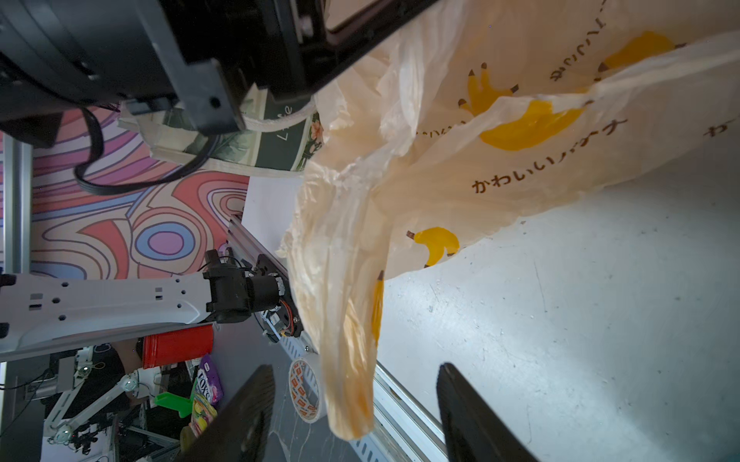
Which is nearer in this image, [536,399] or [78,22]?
[78,22]

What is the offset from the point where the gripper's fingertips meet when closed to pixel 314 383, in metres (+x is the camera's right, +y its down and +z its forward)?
(-0.066, 0.188, 0.334)

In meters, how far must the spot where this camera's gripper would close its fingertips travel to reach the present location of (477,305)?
0.21

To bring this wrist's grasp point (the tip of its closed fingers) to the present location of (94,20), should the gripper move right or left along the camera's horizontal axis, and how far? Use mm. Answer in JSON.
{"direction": "left", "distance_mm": 74}

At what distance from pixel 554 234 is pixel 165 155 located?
0.37 metres

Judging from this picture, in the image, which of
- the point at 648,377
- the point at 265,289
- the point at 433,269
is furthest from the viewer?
the point at 265,289

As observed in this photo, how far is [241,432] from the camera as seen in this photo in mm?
68

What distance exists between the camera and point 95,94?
0.304 ft

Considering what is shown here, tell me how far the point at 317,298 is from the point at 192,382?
41.19 inches

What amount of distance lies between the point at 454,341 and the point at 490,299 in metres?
0.06

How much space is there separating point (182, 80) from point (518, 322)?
0.28 metres

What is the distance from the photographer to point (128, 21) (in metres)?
0.07

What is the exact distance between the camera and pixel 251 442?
7.6 cm

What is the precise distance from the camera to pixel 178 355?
703mm

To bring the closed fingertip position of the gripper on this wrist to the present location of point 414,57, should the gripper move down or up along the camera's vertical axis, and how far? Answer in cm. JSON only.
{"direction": "up", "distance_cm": 11.7}

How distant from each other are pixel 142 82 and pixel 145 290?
0.34m

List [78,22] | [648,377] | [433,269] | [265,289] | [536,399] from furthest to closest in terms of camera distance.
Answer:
[265,289]
[433,269]
[536,399]
[648,377]
[78,22]

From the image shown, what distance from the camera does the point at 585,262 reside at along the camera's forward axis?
0.21m

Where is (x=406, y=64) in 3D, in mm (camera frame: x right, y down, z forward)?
(22, -65, 108)

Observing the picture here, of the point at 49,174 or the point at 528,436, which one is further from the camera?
the point at 49,174

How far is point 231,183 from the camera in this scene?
2.279 feet

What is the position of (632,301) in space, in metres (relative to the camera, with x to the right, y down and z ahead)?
(0.204, 0.049, 0.189)

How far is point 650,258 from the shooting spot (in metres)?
0.18

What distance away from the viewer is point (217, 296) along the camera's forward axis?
399 millimetres

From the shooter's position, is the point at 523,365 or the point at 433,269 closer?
the point at 523,365

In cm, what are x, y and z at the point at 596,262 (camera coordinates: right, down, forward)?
(19.1, 2.4, 20.4)

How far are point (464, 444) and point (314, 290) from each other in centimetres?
6.5
